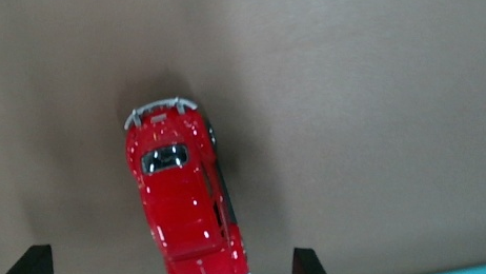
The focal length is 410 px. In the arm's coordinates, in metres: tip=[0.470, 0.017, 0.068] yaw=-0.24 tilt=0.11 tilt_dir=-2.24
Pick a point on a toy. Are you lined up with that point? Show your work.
Toy: pixel (171, 144)
Where the gripper would land: (182, 224)
Offset right in the picture ≈ -0.005 m
Offset up in the picture ≈ 0.038 m
Picture right, in the arm's axes = (cos(yaw), sin(yaw)) = (cos(-0.24), sin(-0.24)) = (0.971, -0.238)
Picture up, in the arm's axes = (-sin(yaw), cos(yaw)) = (0.238, 0.971)
Move = offset right × picture right + offset up × picture up = -0.005 × (0.971, -0.238) + 0.038 × (0.238, 0.971) = (0.004, 0.038) m
New position = tip + move = (0.470, 0.017) + (0.004, 0.038) = (0.474, 0.055) m
Length of the move = √(0.004² + 0.038²) = 0.038 m
Lined up (within 0.02 m)? 0.038 ≥ 0.02, so no
